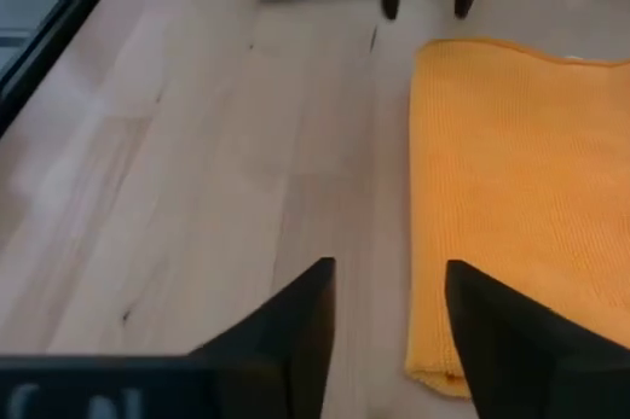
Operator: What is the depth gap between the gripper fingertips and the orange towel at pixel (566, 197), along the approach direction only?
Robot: 3.8 in ahead.
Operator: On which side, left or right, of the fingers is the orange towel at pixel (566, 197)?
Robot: Right for the orange towel at pixel (566, 197).
